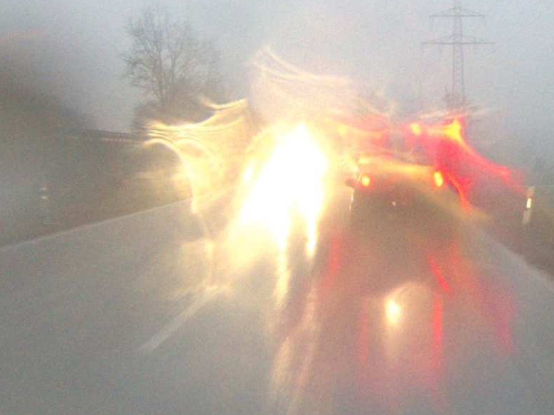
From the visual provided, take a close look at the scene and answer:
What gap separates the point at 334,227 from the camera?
17.3 metres

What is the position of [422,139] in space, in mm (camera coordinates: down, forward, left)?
(-971, 17238, -2189)

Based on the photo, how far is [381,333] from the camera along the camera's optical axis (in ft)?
56.4

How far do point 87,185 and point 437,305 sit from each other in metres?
8.79

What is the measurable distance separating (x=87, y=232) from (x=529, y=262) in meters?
9.99

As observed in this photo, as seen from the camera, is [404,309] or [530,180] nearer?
[404,309]

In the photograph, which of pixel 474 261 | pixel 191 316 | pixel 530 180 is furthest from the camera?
pixel 530 180

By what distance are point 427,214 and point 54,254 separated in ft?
29.4

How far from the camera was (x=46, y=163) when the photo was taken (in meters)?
23.0

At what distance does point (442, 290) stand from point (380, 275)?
0.97 m

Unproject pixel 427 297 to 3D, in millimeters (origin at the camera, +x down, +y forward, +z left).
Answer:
(1291, 17113, -2256)

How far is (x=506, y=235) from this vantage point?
22808 millimetres

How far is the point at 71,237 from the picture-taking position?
75.7 feet

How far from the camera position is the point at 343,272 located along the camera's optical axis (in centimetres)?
1723

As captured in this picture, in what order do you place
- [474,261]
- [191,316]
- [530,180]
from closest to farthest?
[191,316], [474,261], [530,180]

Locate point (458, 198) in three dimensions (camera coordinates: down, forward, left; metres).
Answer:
(-0.12, 17.13, -2.72)

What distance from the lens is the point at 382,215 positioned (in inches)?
681

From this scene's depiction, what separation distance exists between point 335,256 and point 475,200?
2251 millimetres

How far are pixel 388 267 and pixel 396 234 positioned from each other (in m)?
0.48

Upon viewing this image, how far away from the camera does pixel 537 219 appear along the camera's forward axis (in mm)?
22636

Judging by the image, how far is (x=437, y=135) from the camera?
56.5 ft

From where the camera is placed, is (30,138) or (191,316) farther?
(30,138)

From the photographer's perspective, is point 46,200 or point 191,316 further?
point 46,200
